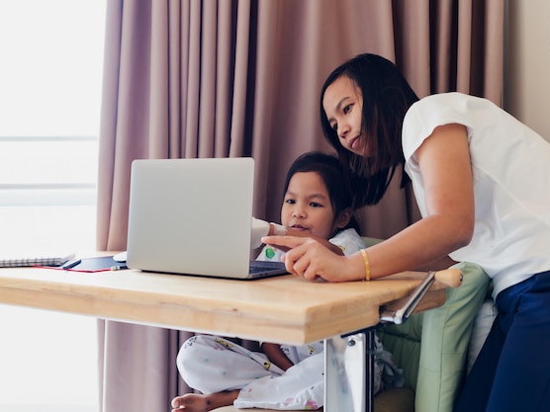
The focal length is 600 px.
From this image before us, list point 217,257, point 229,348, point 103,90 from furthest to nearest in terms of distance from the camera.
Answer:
point 103,90, point 229,348, point 217,257

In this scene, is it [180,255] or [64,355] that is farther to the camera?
[64,355]

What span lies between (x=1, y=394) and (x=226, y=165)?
1466 mm

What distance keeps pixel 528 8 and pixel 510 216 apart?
2.66 ft

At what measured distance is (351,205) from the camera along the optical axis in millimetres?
1677

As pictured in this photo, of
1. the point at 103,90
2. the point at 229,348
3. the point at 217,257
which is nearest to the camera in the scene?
the point at 217,257

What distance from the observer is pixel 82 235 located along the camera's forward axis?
200 cm

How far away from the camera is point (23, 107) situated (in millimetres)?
1996

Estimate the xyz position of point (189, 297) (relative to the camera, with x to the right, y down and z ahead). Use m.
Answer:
(-0.11, 0.12, 0.79)

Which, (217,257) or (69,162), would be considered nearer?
(217,257)

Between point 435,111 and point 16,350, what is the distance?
5.20 ft

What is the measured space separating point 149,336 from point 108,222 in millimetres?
349

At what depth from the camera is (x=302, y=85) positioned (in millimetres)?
1813

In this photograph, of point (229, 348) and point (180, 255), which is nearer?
point (180, 255)

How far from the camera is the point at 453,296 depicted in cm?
108

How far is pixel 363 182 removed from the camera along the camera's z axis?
5.31 feet

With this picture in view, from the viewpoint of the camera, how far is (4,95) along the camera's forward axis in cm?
199

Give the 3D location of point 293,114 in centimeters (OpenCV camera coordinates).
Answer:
(6, -28, 185)

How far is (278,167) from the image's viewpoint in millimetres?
1851

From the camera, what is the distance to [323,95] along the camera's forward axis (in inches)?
57.0

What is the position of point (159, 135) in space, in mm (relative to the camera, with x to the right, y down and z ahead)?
(-328, -200, 1713)

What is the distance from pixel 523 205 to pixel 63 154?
1484 millimetres

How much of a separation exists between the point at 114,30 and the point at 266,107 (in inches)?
19.4
